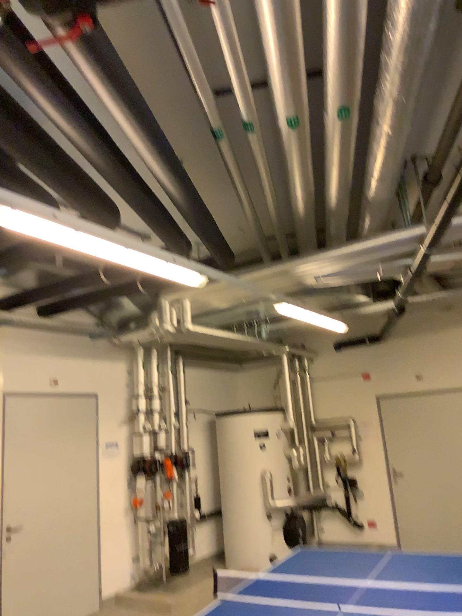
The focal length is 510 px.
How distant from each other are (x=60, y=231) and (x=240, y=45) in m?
1.26

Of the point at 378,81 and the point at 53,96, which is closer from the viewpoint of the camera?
the point at 53,96

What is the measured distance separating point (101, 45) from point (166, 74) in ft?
2.62

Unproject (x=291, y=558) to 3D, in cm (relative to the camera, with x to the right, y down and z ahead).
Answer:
(45, 191, 380)

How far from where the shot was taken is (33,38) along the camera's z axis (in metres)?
1.84

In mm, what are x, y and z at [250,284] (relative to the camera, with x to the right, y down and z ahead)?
(191, -165, 4832)

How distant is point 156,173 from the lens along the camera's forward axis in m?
2.71

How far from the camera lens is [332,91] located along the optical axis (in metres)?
2.52

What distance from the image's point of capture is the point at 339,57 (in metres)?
2.33

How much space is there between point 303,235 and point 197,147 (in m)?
1.36

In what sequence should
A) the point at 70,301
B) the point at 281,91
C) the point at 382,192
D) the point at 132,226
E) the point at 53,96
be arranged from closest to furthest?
the point at 53,96, the point at 281,91, the point at 132,226, the point at 382,192, the point at 70,301

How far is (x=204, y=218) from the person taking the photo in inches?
132

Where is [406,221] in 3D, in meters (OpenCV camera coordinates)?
(1.34, -0.61, 3.90)

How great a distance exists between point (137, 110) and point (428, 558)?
294 cm

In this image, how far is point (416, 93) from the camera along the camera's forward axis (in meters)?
3.09

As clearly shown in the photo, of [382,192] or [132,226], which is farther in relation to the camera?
[382,192]

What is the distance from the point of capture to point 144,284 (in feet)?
15.0

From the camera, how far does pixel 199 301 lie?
4.97 meters

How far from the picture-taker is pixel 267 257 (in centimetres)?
461

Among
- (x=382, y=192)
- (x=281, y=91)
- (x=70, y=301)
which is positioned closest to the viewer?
(x=281, y=91)

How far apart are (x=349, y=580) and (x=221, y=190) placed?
2.84 metres

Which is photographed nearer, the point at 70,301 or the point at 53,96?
the point at 53,96

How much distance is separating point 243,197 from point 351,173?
0.79 m
